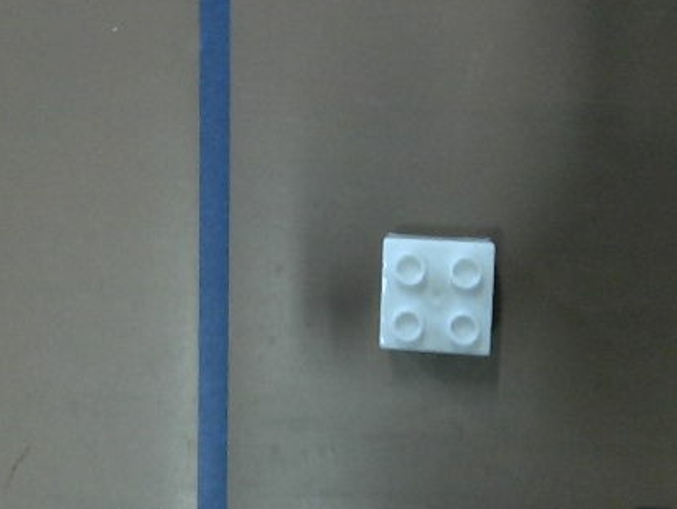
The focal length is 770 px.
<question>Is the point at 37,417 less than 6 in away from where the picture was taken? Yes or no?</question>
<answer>no</answer>
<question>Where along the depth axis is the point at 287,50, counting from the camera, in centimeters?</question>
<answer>23.3</answer>
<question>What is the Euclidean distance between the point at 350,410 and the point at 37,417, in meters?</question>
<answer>0.108</answer>
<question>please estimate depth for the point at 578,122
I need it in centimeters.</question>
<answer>22.5</answer>
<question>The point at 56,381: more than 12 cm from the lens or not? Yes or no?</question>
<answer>yes</answer>
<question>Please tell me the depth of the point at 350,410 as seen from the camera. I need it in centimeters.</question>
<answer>25.0</answer>
